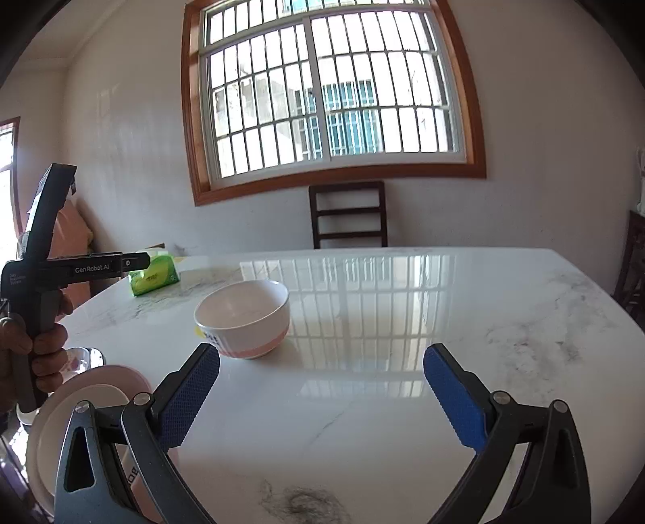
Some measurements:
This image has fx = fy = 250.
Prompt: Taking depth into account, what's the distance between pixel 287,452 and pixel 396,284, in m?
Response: About 0.304 metres, straight-line.

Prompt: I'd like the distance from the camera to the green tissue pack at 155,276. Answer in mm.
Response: About 496 millimetres from the camera.

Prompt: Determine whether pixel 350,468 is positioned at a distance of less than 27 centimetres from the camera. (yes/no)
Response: Yes.

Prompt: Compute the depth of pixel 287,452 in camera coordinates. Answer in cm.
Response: Close to 15.5 centimetres.

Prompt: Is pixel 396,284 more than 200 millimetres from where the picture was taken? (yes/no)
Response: Yes.

